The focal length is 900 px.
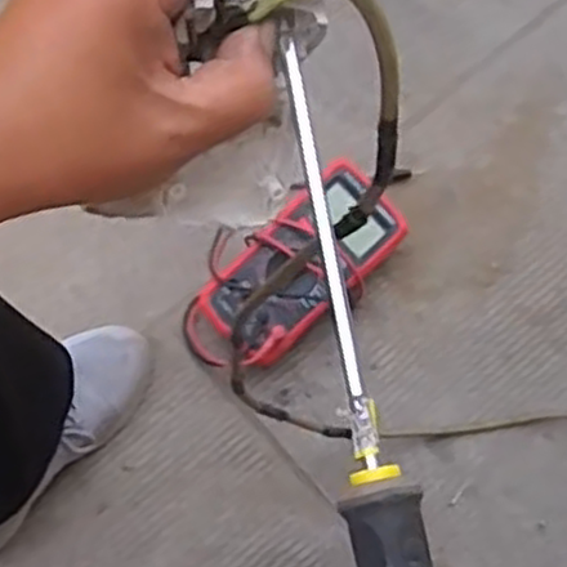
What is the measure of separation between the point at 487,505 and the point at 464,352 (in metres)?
0.14

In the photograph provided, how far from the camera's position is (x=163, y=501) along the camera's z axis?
77.5 centimetres

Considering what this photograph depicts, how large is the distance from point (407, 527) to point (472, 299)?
59.6cm

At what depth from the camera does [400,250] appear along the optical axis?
84.5 centimetres

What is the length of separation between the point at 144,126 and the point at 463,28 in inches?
28.52

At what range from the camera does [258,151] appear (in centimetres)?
35.4

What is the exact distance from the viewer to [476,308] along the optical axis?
83.1cm

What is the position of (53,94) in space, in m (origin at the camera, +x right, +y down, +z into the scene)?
(-0.070, -0.056, 0.287)

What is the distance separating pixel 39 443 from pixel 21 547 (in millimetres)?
121

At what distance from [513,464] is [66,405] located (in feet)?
1.28

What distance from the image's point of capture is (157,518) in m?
0.77

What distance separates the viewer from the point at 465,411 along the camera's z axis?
795mm

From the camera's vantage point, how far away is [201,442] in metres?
0.79

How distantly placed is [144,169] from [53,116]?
3.2 cm

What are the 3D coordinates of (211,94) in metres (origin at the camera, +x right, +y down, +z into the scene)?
(-0.022, -0.059, 0.297)

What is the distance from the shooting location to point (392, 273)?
2.761ft

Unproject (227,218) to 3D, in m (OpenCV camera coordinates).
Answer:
(-0.021, -0.024, 0.354)

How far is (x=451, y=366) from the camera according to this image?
0.81 m
